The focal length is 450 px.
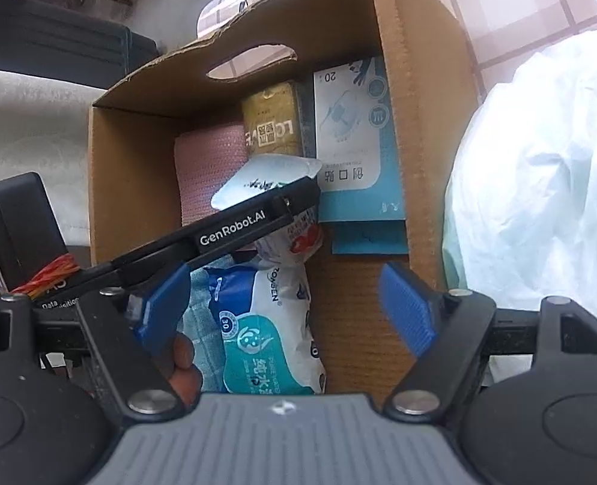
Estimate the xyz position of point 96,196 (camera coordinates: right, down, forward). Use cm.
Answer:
(-16.3, -3.3, 33.7)

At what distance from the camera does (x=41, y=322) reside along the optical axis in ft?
0.267

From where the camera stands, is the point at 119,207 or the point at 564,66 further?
the point at 119,207

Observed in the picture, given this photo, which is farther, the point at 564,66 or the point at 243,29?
the point at 243,29

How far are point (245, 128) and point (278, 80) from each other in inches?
1.88

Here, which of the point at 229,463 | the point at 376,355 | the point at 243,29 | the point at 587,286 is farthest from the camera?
the point at 376,355

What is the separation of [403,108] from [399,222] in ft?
0.385

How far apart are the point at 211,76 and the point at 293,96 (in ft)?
0.217

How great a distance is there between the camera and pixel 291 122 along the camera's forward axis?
12.32 inches

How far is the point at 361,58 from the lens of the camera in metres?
0.290

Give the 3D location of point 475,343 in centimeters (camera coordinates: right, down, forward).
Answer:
(3.2, 1.9, 7.6)

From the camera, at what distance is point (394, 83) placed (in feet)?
0.576

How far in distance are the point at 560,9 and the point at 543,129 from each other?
0.149m

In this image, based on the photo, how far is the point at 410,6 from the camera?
183 mm

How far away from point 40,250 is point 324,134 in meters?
0.201

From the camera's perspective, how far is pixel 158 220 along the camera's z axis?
0.379m

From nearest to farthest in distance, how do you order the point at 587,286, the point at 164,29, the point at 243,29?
1. the point at 587,286
2. the point at 243,29
3. the point at 164,29

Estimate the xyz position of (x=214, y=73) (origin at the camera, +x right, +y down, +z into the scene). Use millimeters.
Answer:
(-65, -129, 324)

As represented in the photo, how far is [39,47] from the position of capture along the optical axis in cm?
79.8

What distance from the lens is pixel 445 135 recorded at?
19.1 cm

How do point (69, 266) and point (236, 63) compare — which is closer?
point (69, 266)

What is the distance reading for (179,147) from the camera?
39.0 centimetres

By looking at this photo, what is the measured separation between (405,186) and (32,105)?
0.691 m
